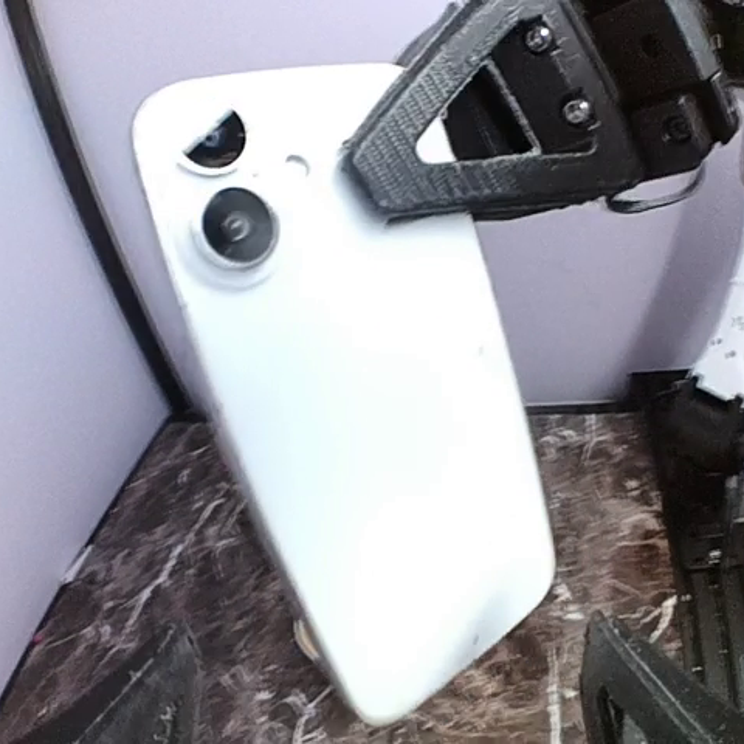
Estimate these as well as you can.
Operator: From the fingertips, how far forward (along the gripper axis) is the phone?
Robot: Around 31 millimetres.
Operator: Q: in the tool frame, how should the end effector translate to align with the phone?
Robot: Left 5 millimetres / up 38 millimetres.
